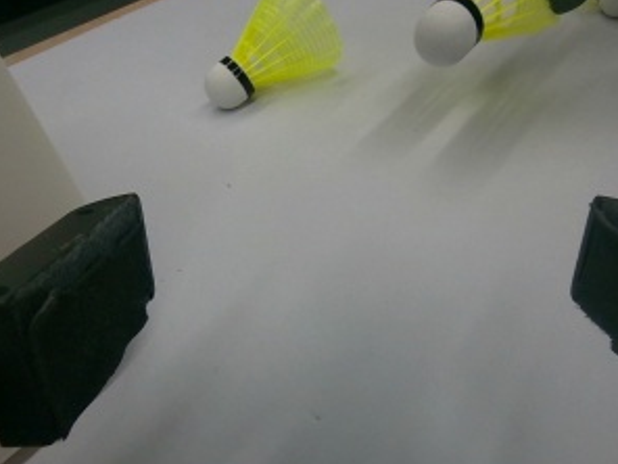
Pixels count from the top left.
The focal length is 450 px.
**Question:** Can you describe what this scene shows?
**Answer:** Yellow shuttlecocks with white rounded tips and black bands are near the top of the view, over a pale, mostly bare surface. Dark gripper jaws come in from the left and right edges, with an empty gap between them. Soft shadows fall across the surface.

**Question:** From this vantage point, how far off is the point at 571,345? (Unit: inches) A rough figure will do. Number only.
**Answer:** 5

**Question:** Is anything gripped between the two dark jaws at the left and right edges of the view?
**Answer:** No, the space between those two jaws is empty.

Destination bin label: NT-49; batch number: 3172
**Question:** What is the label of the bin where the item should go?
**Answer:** The item should go in the bin labelled NT-49.

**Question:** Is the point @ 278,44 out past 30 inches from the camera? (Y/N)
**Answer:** N

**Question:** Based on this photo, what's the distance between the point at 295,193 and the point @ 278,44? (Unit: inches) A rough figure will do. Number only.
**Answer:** 4

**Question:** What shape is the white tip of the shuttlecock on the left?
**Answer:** Rounded, like a dome

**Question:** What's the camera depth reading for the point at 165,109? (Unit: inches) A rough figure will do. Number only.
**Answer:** 11

